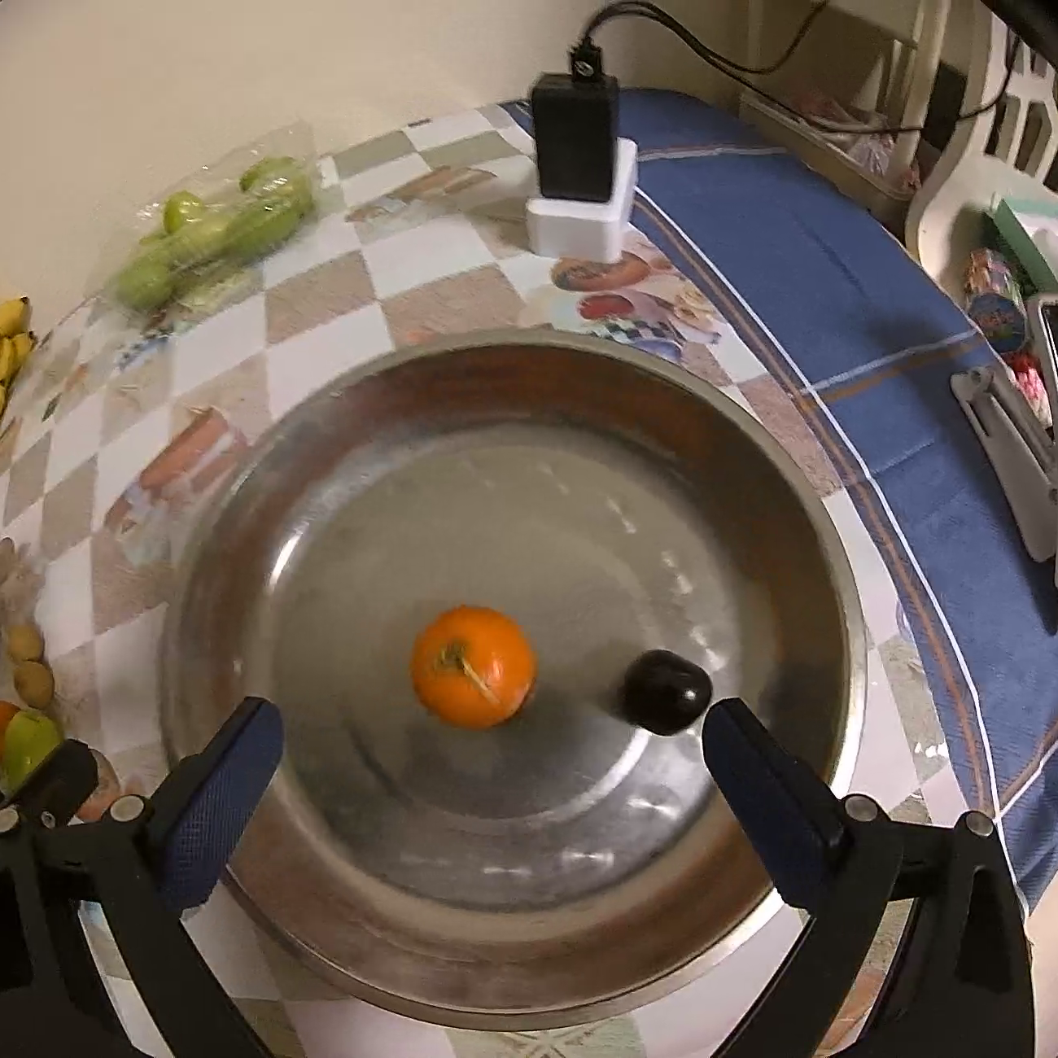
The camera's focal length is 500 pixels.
Does a push to the right in the image carry the orange at pixel (471, 662) toward or away from the dark round fruit at pixel (665, 692)?
[A] away from [B] toward

[B] toward

Imagine walking toward the camera from a point far beyond both objects along its line of sight. Which would you reach first, the white block at pixel (561, 225) or the dark round fruit at pixel (665, 692)?
[A] the white block [B] the dark round fruit

[A] the white block

Which horizontal direction in the image must a gripper holding the orange at pixel (471, 662) go to deliver it to the dark round fruit at pixel (665, 692), right or left?
[A] left [B] right

[B] right

If a radar at the camera scanned the scene, which of the orange at pixel (471, 662) or the white block at pixel (561, 225) would give the shorter echo delay?
[A] the white block [B] the orange

[B] the orange

